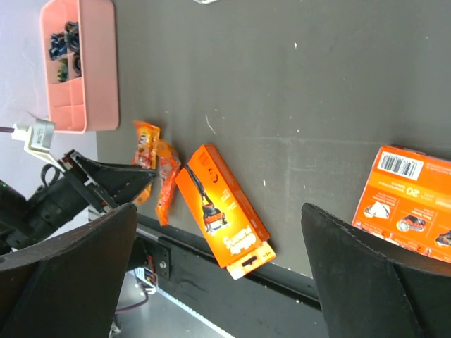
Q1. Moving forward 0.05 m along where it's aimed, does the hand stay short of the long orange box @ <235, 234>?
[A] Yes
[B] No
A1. [A]

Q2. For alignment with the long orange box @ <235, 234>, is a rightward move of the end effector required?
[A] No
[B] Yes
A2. [B]

